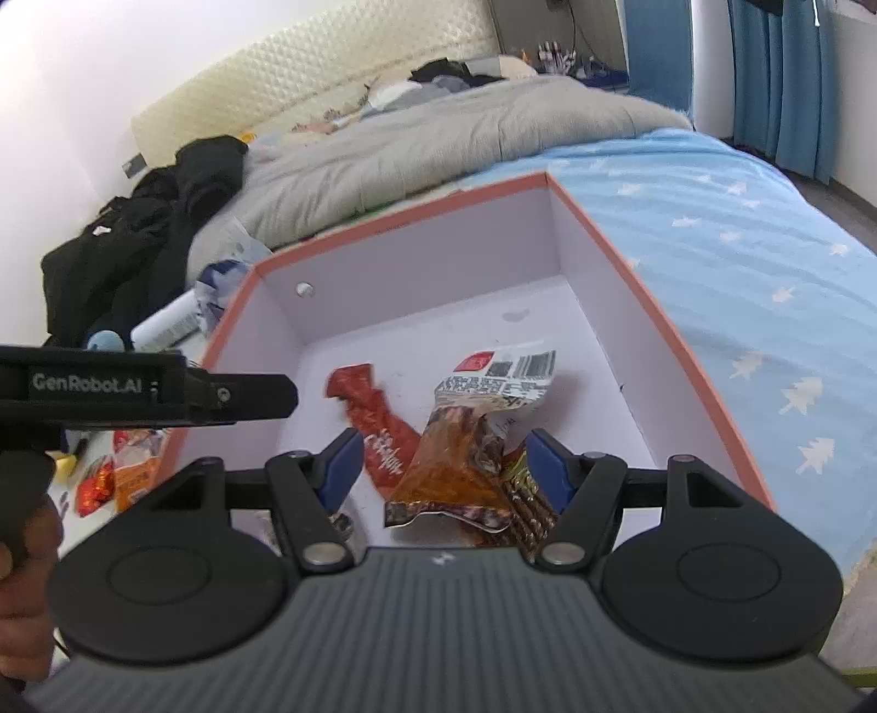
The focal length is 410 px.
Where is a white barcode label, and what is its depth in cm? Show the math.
Location: (534, 365)
Edges: (517, 364), (554, 365)
Size in the image = √((554 - 517)² + (365 - 364)²) = 37 px
Real size ≈ 2.7 cm
Depth = focal length · real size / size in the image = 410 · 2.7 / 37 = 29.9 cm
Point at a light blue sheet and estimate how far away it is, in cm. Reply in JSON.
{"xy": [768, 290], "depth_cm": 29.9}
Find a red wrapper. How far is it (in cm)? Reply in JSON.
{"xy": [391, 441], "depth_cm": 28.6}
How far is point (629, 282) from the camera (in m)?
0.205
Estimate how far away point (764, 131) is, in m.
1.344
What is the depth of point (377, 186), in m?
0.641
